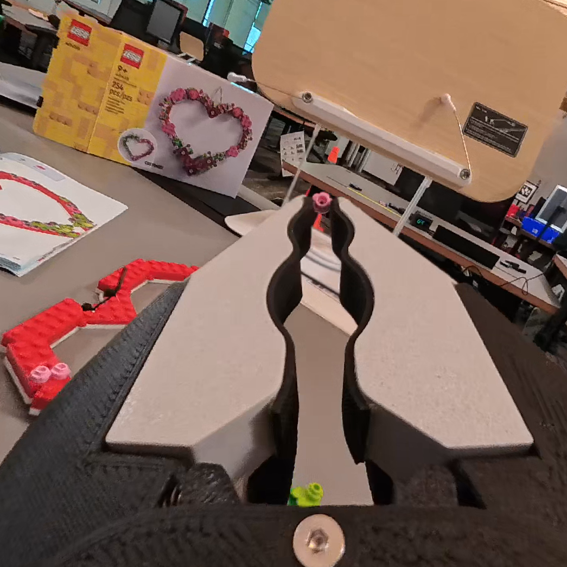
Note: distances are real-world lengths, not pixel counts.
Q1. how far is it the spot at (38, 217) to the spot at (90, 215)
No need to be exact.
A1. roughly 0.05 metres

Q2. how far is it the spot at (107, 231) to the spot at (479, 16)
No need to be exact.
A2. roughly 0.45 metres

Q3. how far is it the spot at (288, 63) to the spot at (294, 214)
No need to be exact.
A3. roughly 0.40 metres

